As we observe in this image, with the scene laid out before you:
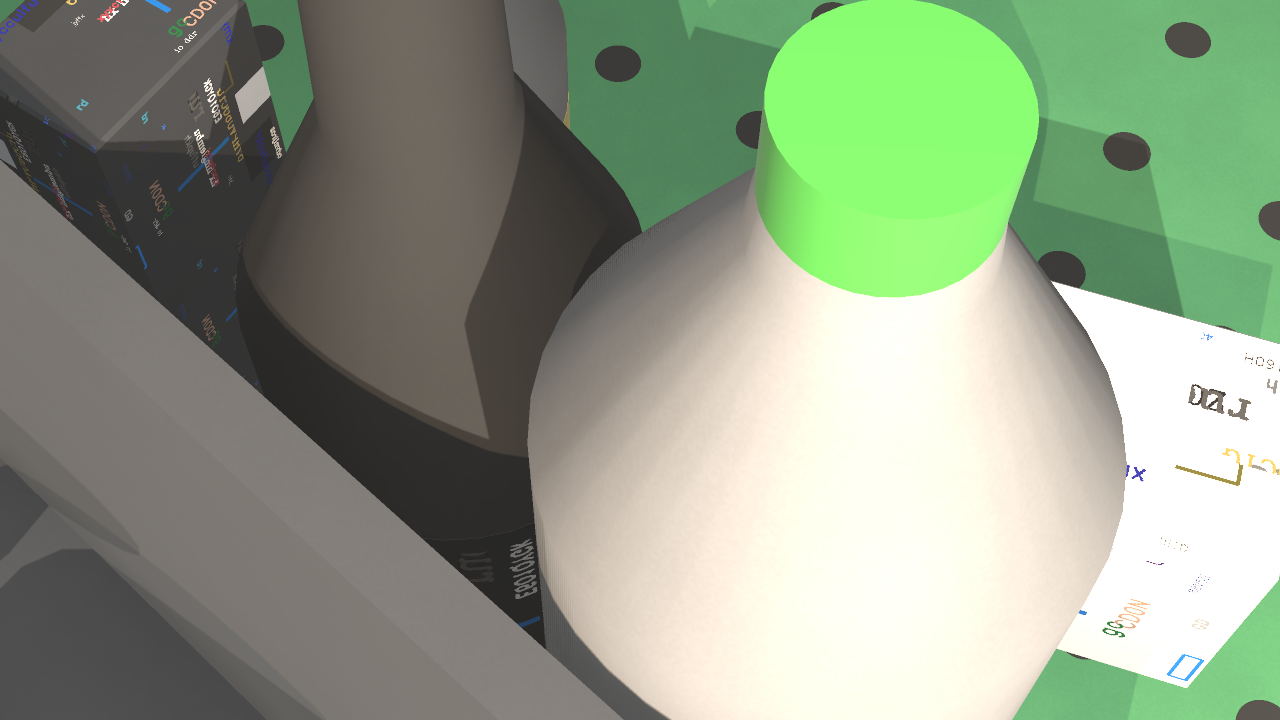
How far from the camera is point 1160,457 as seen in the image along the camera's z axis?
17.16 inches

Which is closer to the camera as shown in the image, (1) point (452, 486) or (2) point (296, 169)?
(2) point (296, 169)

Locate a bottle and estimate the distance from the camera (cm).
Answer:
(831, 410), 21.7 cm

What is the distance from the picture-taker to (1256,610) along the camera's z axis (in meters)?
0.501

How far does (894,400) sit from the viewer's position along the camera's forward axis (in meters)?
0.216

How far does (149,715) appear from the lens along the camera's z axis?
18.87 inches

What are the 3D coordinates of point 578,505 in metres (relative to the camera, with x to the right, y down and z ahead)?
(-0.009, 0.020, 0.250)

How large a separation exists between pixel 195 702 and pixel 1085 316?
0.832 ft

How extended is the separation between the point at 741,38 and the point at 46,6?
0.959 ft

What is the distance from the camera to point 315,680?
362 mm

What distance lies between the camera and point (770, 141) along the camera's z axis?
196 millimetres

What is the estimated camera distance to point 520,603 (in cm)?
38.0

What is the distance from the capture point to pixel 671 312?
23.2 centimetres

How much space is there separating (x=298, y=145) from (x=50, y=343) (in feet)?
0.196

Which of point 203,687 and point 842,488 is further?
point 203,687

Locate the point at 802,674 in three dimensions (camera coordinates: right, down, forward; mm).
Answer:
(22, 42, 240)

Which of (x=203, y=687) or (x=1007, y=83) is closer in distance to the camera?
(x=1007, y=83)

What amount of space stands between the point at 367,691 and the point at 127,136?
0.370 ft
